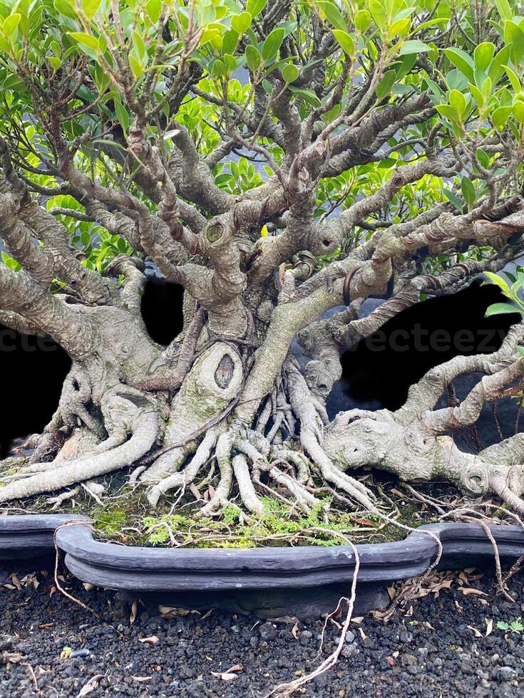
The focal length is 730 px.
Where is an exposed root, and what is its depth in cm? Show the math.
Pixel: (186, 472)
Opposite edges: (150, 503), (216, 437)
Size in pixels = √((216 - 150)² + (503 - 437)²) = 93 px
Real size ≈ 11.5 cm
Distance from the camera = focal length · real size / size in pixels = 730 · 11.5 / 93 = 90.3 cm
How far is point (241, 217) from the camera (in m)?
0.981
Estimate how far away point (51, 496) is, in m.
0.897
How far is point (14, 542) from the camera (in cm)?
81.7
